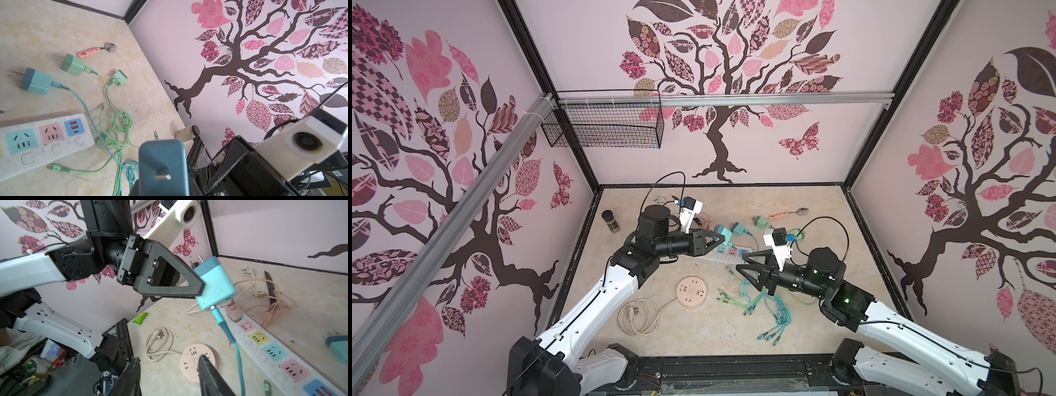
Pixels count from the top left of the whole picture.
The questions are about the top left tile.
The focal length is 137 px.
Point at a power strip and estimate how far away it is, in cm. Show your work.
Pixel: (39, 162)
Endpoints: (13, 125), (30, 169)
Size in pixels = √((30 − 13)² + (169 − 125)²) = 47 px
Real size ≈ 7.8 cm
Depth = focal length × real size ÷ size in pixels = 137 × 7.8 ÷ 47 = 22.7 cm
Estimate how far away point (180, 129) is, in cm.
70.1
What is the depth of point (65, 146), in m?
0.278
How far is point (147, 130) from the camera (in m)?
0.520
